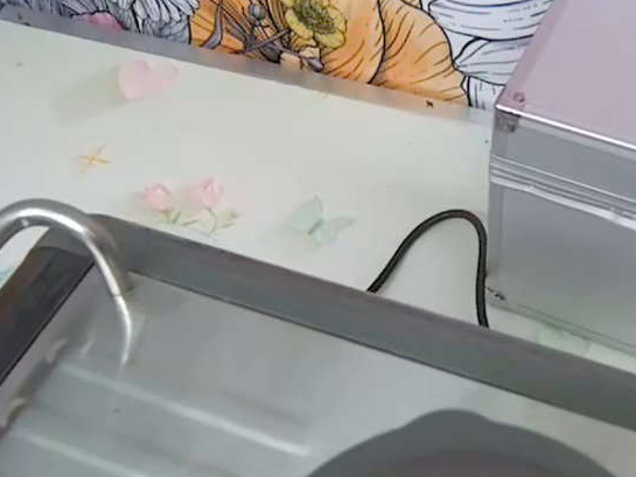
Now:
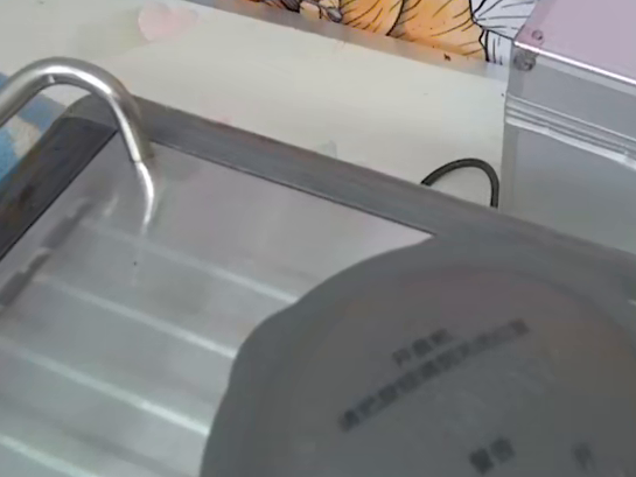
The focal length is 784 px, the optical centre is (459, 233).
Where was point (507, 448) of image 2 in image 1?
out of view
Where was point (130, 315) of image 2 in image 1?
[112, 467]
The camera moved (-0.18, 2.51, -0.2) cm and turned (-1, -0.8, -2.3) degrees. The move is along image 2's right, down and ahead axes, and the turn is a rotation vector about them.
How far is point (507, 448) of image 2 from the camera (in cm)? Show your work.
Same point in image 1: out of view, so can't triangulate
Estimated depth ≈ 9.4 cm
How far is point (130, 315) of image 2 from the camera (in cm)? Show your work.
Same point in image 1: (112, 467)
Lens distortion: small, but non-square pixels can throw off triangulation
Estimated depth ≈ 17.9 cm
